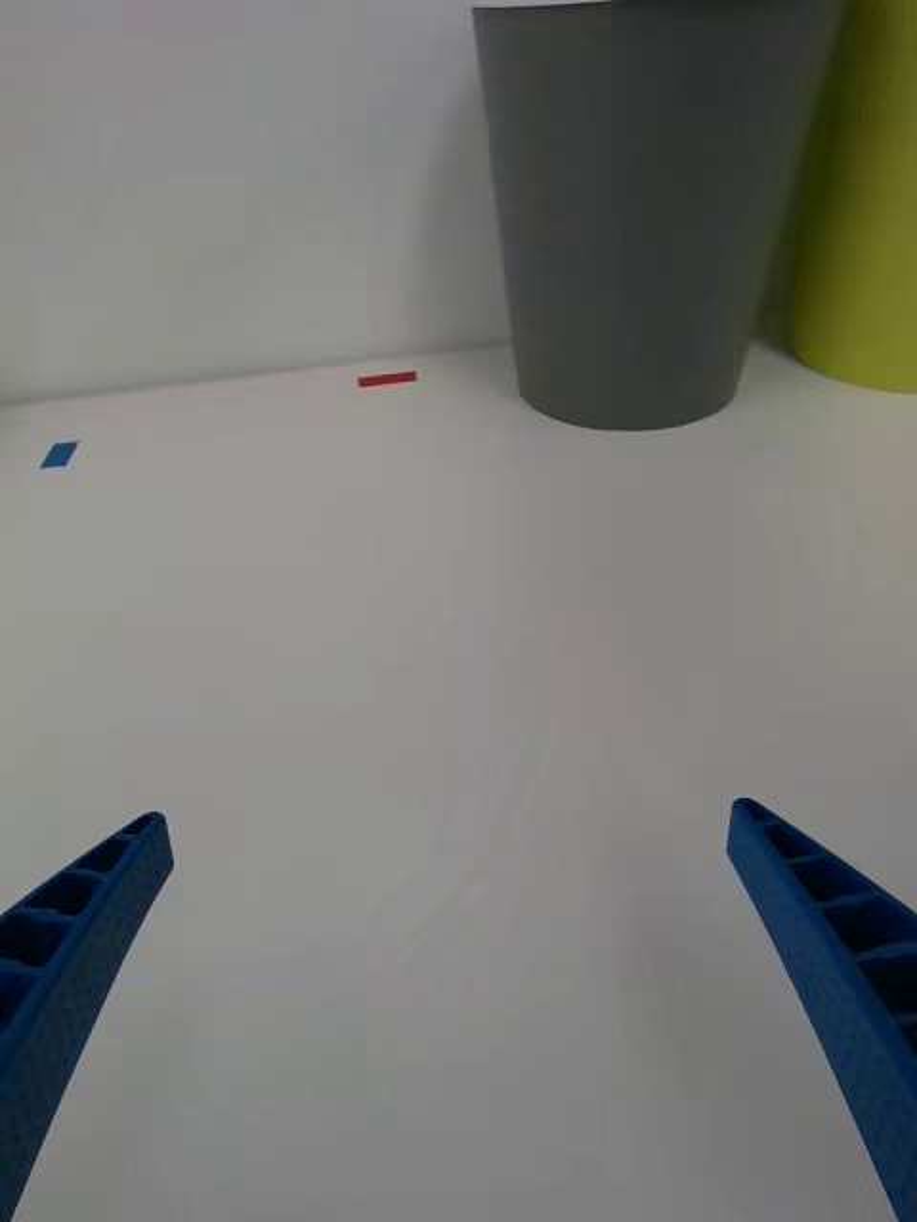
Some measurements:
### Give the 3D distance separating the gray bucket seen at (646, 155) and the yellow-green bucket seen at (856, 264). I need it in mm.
About 189 mm

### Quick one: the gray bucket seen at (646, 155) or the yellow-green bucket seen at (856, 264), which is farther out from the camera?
The yellow-green bucket

